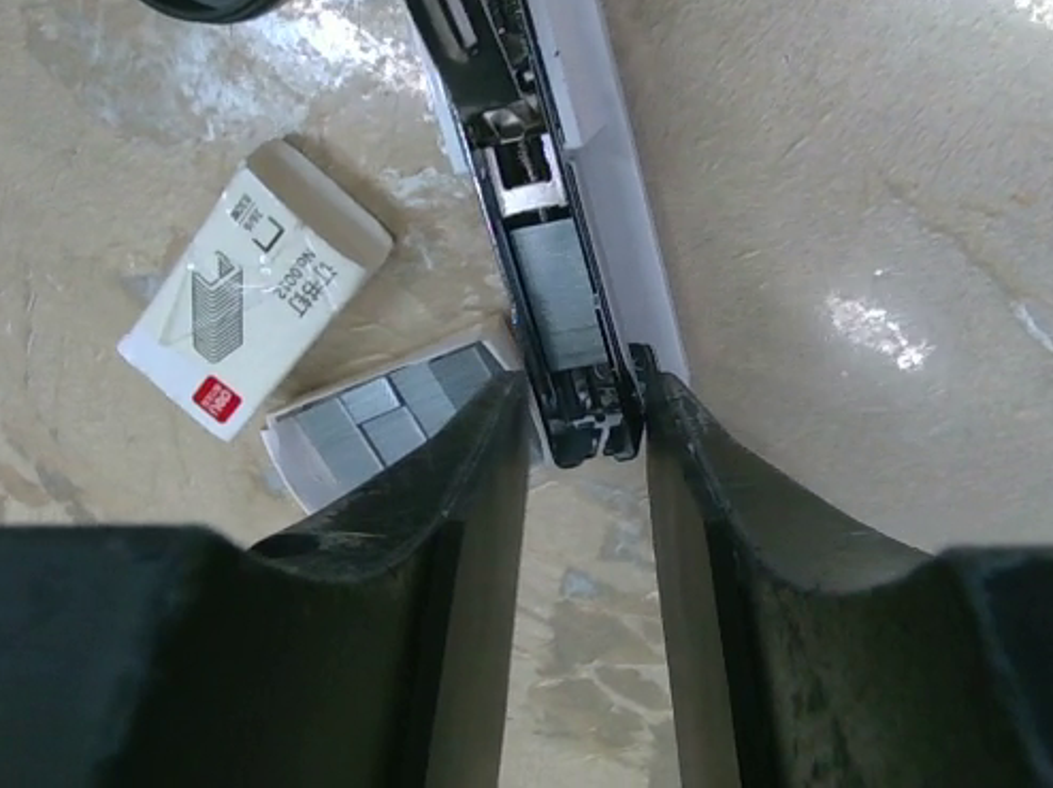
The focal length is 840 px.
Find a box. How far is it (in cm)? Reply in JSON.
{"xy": [256, 288], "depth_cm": 15.8}
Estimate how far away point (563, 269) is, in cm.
13.6
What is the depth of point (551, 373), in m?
0.144
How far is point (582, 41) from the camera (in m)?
0.132
